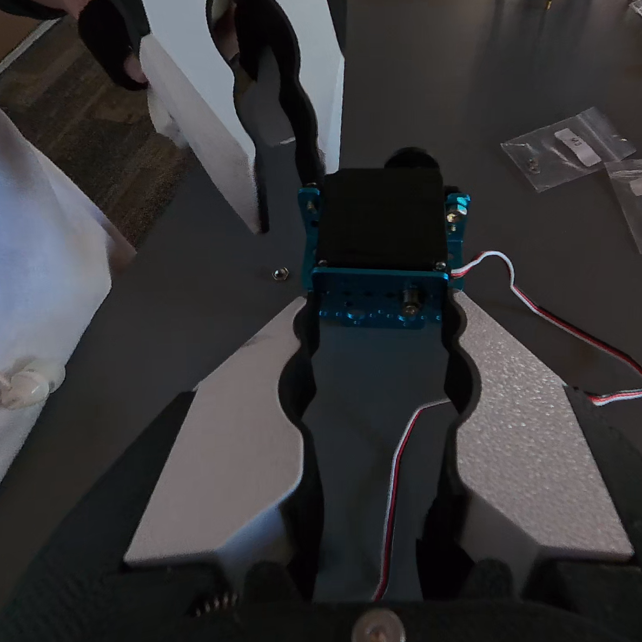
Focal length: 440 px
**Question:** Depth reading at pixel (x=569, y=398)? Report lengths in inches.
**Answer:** Approximately 3.3 inches.

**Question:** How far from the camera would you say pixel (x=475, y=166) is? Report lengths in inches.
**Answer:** Approximately 9.1 inches.

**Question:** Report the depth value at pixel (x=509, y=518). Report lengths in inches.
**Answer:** Approximately 2.4 inches.

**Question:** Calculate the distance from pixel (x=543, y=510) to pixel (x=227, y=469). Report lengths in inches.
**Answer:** Approximately 2.1 inches.

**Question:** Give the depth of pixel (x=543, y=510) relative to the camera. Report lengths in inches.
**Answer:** Approximately 2.5 inches.

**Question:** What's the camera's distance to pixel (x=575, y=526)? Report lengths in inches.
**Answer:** Approximately 2.3 inches.

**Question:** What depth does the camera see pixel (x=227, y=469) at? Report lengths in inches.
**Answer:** Approximately 3.1 inches.

